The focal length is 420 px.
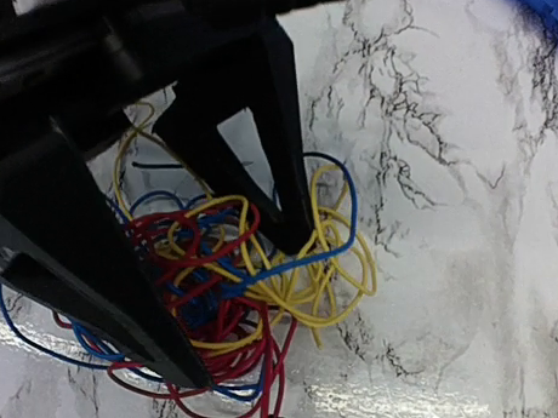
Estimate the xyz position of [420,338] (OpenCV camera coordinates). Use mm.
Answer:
(60, 54, 165)

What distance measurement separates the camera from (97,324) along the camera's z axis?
0.105m

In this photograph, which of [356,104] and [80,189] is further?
[356,104]

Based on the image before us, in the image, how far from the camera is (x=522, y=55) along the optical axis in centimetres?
22.4

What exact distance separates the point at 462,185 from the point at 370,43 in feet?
0.321

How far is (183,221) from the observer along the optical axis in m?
0.157

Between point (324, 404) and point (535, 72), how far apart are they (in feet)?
0.742

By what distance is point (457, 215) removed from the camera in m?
0.185

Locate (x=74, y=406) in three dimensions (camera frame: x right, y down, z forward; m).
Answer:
(-0.090, 0.087, 0.155)

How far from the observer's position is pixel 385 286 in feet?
0.570

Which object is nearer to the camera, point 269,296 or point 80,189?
point 80,189

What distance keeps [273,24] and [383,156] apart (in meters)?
0.093

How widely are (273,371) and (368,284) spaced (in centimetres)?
5.4

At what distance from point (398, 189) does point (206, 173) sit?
0.292ft

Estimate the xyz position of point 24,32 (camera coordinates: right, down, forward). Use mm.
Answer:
(-51, -37, 69)

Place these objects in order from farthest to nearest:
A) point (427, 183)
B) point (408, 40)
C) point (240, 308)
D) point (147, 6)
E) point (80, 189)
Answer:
point (408, 40) > point (427, 183) > point (240, 308) > point (147, 6) > point (80, 189)

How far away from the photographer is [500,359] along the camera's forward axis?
0.524 ft

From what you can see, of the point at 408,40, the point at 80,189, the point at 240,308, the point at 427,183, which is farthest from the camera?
the point at 408,40

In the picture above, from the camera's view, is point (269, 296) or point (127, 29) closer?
point (127, 29)

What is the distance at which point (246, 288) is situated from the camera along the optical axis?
152 millimetres

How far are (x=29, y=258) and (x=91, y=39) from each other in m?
0.062

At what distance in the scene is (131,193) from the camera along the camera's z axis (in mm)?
193

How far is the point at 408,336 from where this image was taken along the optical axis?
0.166 m
